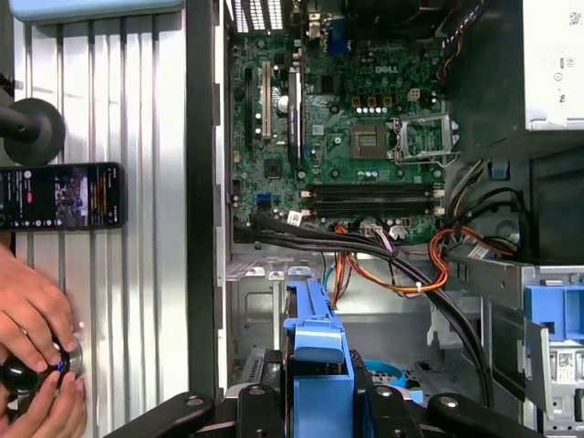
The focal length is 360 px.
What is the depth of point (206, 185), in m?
0.26
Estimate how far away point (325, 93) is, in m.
0.42
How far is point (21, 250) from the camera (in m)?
0.44
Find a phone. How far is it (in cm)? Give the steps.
Position in the image: (61, 196)
Opposite edges: (60, 165), (63, 229)
Size in the image = √((63 − 60)² + (229 − 165)²) = 64 px
Real size ≈ 7.7 cm
Distance = focal length × real size / size in the image = 360 × 7.7 / 64 = 43.3 cm
